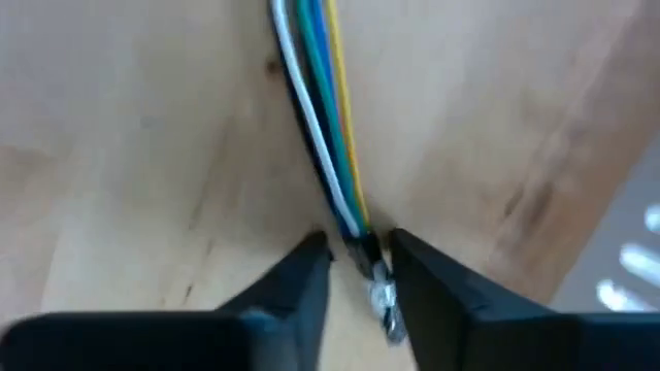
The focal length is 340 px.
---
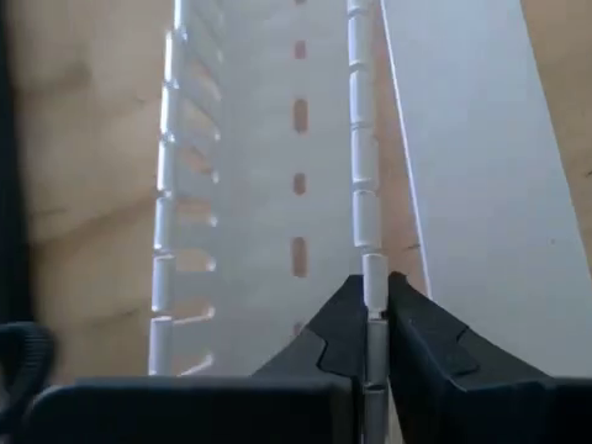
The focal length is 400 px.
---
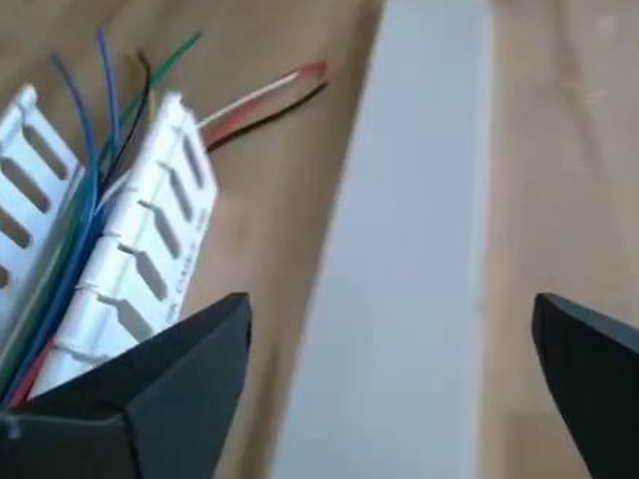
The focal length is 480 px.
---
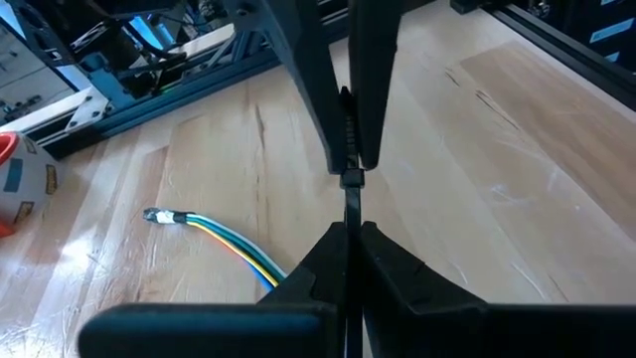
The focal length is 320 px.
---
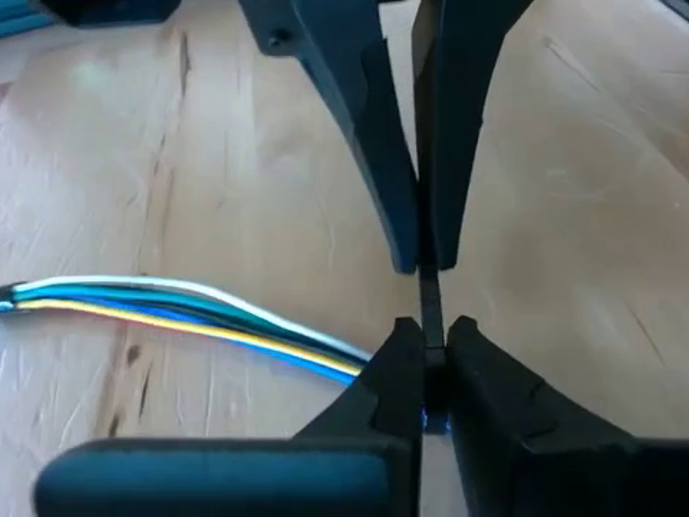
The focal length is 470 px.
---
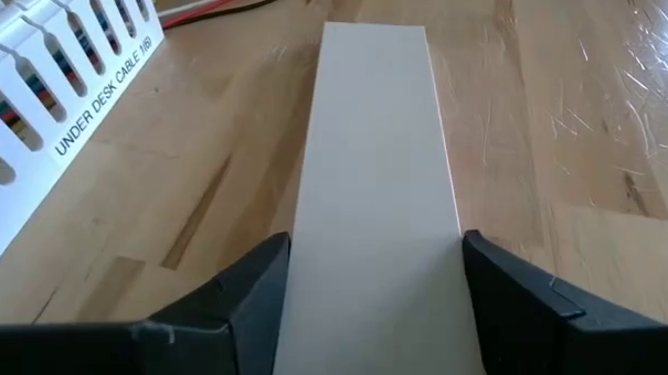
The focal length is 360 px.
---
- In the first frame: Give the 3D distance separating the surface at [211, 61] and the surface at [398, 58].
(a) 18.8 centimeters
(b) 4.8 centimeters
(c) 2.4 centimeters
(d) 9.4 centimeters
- b
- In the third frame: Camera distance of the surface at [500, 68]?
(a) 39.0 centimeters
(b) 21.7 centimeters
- b
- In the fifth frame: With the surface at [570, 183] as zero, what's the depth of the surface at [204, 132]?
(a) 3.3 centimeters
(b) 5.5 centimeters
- b
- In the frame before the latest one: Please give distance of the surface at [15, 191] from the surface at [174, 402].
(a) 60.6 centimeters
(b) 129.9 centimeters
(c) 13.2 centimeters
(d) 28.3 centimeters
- c
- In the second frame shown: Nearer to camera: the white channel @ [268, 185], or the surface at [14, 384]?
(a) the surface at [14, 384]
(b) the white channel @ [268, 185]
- b
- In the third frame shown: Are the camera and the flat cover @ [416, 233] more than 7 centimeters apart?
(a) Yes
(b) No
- a
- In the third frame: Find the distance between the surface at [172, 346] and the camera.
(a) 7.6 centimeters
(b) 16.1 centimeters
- a
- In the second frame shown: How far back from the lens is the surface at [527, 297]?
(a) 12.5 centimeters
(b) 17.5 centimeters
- a
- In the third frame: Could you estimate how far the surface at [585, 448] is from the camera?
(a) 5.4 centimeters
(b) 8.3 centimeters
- b
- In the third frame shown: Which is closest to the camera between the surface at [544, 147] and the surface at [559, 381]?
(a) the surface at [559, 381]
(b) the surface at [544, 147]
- a
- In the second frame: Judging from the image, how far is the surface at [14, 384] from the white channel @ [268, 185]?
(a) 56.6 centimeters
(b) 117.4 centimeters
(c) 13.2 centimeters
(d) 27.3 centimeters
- c
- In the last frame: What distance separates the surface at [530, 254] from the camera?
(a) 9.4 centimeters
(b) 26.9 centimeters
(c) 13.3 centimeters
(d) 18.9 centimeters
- c
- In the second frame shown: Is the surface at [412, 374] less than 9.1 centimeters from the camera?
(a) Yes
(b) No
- a
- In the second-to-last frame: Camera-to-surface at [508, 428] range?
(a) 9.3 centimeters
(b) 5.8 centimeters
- b
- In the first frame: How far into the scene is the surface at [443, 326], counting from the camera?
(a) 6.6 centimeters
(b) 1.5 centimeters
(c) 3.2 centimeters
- a
